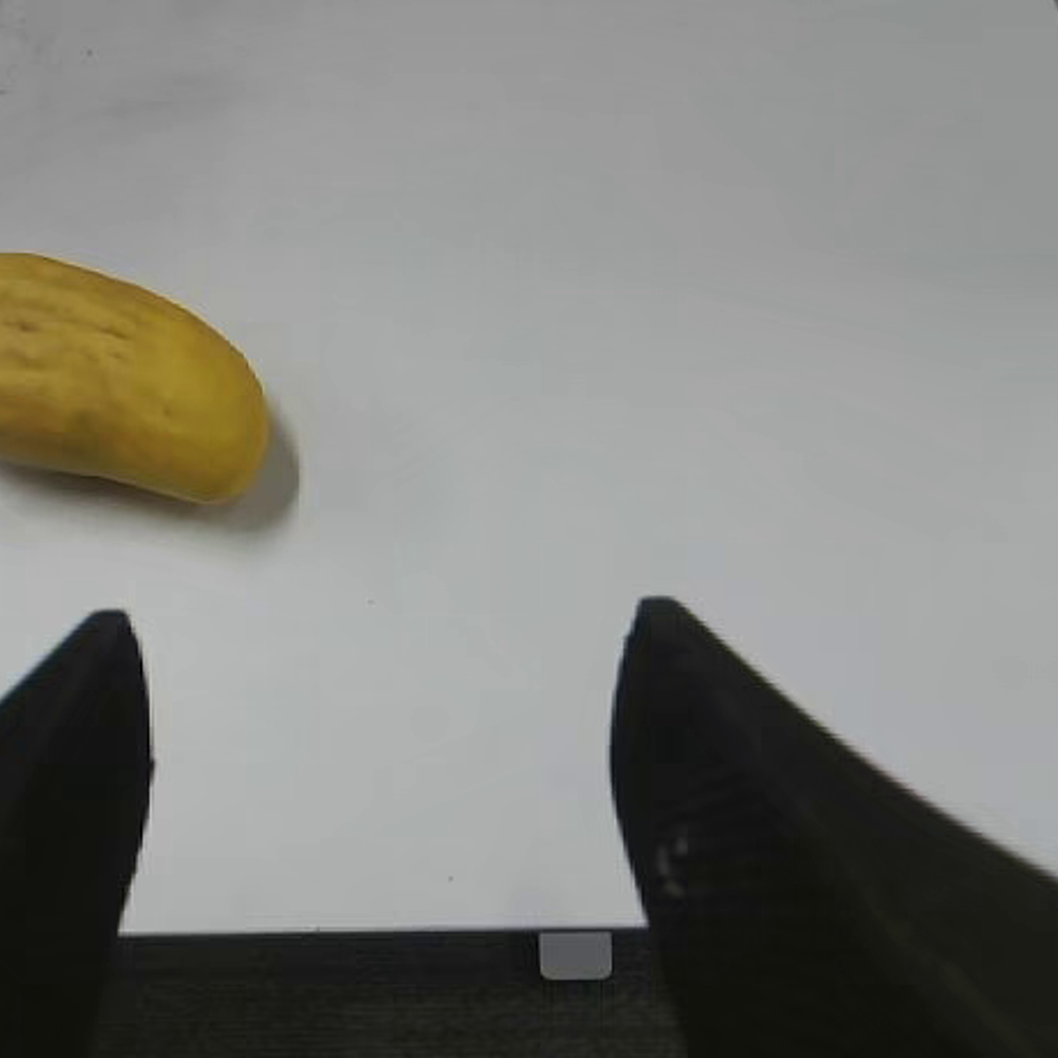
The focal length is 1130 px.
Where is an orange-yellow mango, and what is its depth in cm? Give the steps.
Position in the image: (86, 376)
Edges: (65, 472), (110, 277)
Size in pixels = sqrt((110 - 65)**2 + (472 - 277)**2) = 200 px
Physical size ~ 5.7 cm
Depth = focal length * physical size / size in pixels = 1130 * 5.7 / 200 = 32.2 cm
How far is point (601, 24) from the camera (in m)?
0.432
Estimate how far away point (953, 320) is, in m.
0.374
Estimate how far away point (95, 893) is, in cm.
10.1
